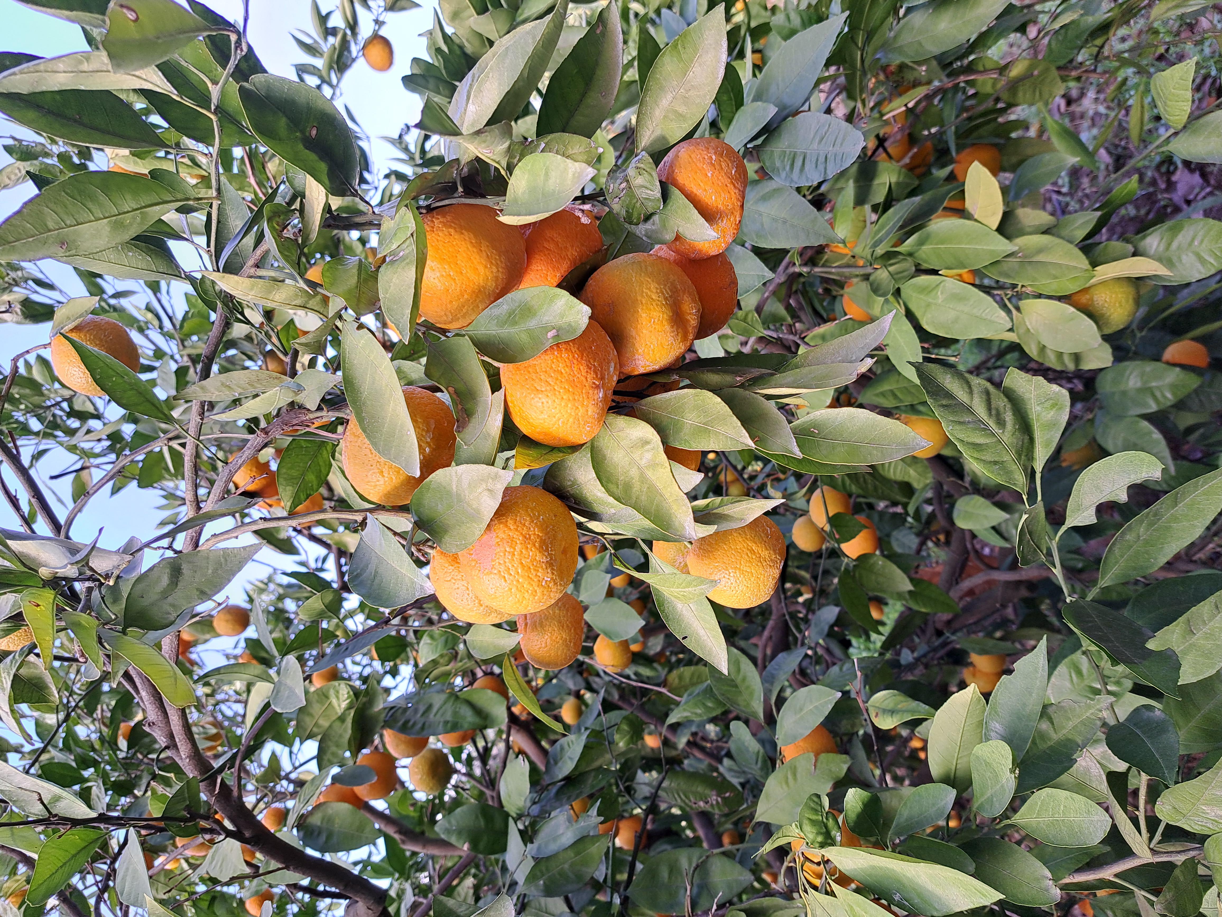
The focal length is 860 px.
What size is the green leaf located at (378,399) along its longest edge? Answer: 3.1 inches
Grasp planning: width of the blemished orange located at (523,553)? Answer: 2.7 inches
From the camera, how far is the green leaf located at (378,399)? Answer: 16.5 inches
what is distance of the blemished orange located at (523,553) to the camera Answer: 18.7 inches
